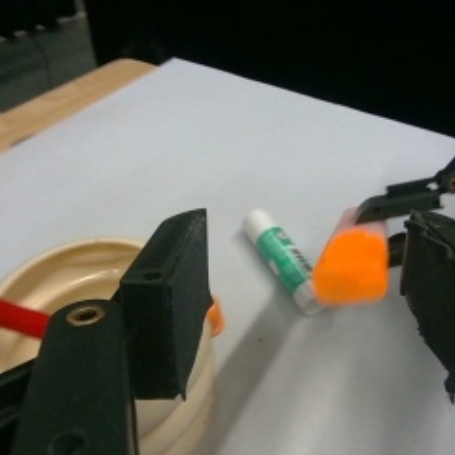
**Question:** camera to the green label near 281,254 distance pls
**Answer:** ~310 mm

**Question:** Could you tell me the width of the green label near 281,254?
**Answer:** ~24 mm

